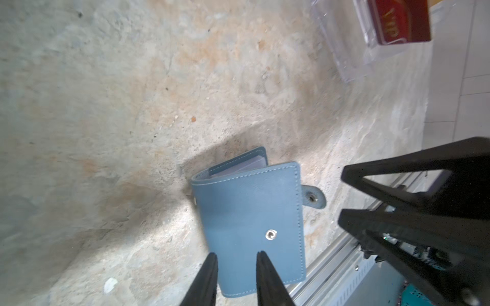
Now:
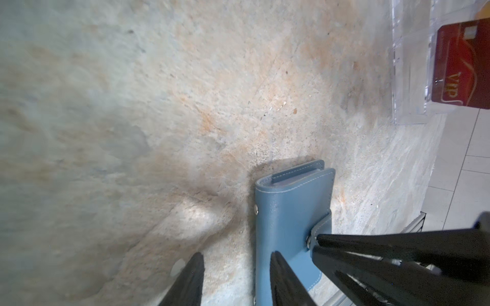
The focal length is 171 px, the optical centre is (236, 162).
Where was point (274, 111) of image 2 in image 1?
[166, 129]
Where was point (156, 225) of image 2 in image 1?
[72, 261]
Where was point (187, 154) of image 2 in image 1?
[78, 198]
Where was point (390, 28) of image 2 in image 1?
out of view
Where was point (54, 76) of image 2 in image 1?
out of view
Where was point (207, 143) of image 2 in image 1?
[97, 182]
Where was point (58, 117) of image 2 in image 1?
out of view
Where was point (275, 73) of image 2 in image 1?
[152, 95]
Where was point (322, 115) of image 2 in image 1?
[233, 109]
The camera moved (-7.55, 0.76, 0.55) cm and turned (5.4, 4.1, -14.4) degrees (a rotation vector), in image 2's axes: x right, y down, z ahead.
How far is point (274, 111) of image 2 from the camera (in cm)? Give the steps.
Same point in image 1: (166, 129)
Lens distortion: small
With the camera's turn undone = (166, 129) rotated by (-5.4, -4.1, 14.4) degrees = (162, 127)
Parallax in x = 162 - 274 = -112 px
Pixels from centre = 162 - 236 = -74 px
Depth = (focal length × move right - pixels from centre × move ahead) / parallax = (171 × (-7.55) - (-74) × 0.55) / (-112) = (-1291.05 - (-40.7)) / (-112) = -1250.35 / (-112) = 11.2 cm
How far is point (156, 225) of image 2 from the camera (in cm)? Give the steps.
Same point in image 1: (72, 261)
Lens distortion: small, but non-square pixels can throw off triangulation
Estimated depth ≈ 8.2 cm
